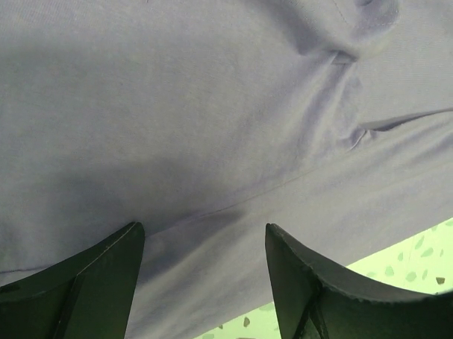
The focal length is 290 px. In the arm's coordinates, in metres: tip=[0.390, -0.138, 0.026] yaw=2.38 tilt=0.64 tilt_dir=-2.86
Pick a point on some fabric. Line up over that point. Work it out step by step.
Fabric: pixel (207, 121)
Going straight down, the gripper lands at: (193, 215)
Error right in the picture: about 0.007 m
Error up in the picture: about 0.052 m
Picture right, in the arm's axes = (cos(yaw), sin(yaw)) = (cos(2.38), sin(2.38)) = (-0.724, 0.690)
Picture up, in the arm's axes = (-sin(yaw), cos(yaw)) = (-0.690, -0.724)
Move = error right * picture right + error up * picture up = 0.007 * (-0.724, 0.690) + 0.052 * (-0.690, -0.724) = (-0.041, -0.033) m
Target = tip + move = (0.390, -0.138) + (-0.041, -0.033) = (0.349, -0.171) m
Length of the move = sqrt((-0.041)^2 + (-0.033)^2) = 0.053 m
Lined up already (within 0.02 m)? 0.053 >= 0.02, so no
